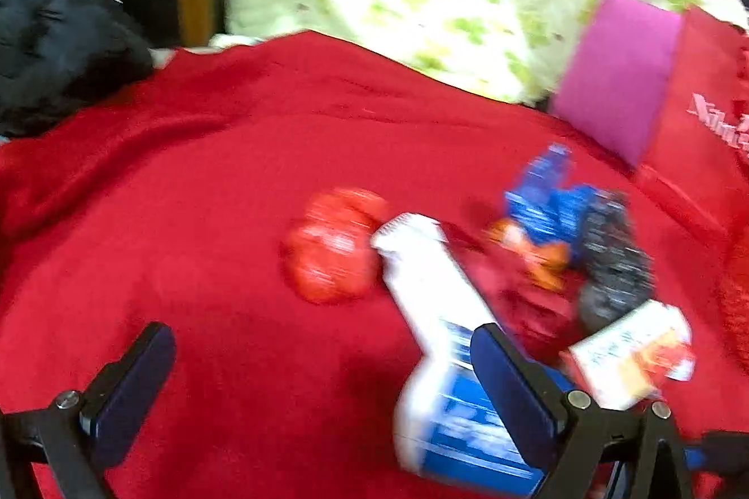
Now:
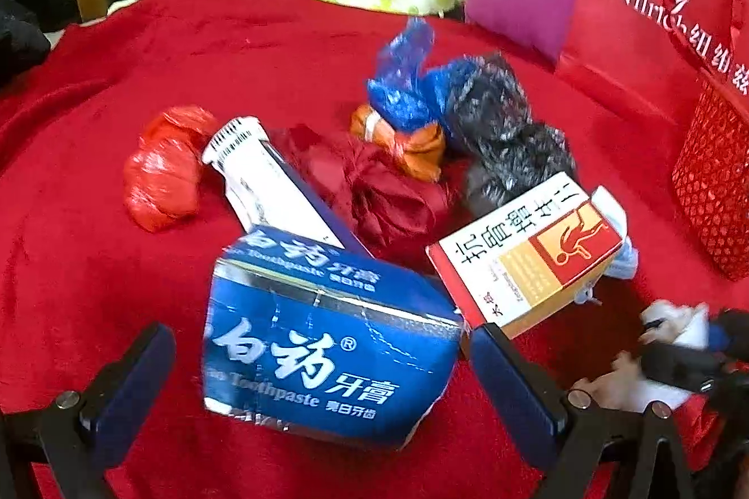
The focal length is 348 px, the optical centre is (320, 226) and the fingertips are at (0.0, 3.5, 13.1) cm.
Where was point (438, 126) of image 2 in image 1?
[566, 245]
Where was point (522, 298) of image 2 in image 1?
[626, 394]
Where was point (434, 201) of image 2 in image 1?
[563, 312]
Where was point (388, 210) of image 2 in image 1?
[528, 316]
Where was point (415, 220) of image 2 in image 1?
[548, 326]
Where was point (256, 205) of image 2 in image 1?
[430, 299]
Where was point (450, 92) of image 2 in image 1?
[579, 219]
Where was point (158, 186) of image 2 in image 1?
[340, 267]
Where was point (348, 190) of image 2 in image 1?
[504, 297]
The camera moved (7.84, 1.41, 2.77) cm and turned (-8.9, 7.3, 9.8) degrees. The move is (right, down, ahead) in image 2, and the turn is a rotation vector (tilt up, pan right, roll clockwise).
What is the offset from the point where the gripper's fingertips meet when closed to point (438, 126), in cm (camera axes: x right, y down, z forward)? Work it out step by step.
In image 1: (566, 245)
Lens distortion: too large to triangulate
Depth by eye ≈ 21.3 cm
Right of the camera ≈ 7.8 cm
Down from the camera ≈ -6.6 cm
From the fingertips = (right, down, depth) - fingertips = (7.8, -6.6, 21.3) - (0.0, 3.5, 13.1) = (7.8, -10.1, 8.2) cm
Between the fingers? no
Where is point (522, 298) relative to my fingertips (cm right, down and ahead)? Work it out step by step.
In image 1: (626, 394)
Lens distortion: too large to triangulate
Depth by eye ≈ 11.2 cm
Right of the camera ≈ 7.5 cm
Down from the camera ≈ 2.7 cm
From the fingertips = (right, down, depth) - fingertips = (7.5, 2.7, 11.2) - (0.0, 3.5, 13.1) = (7.5, -0.8, -1.9) cm
Between the fingers? no
